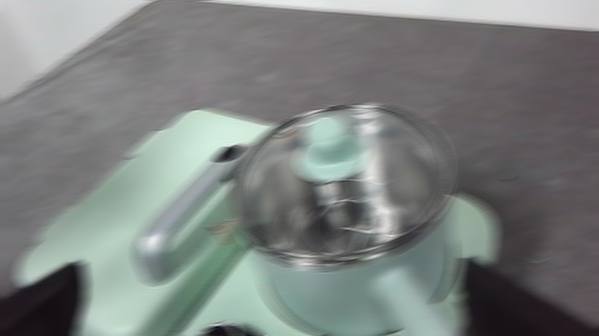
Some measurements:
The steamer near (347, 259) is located 8.7 in from the end effector's fingertips.
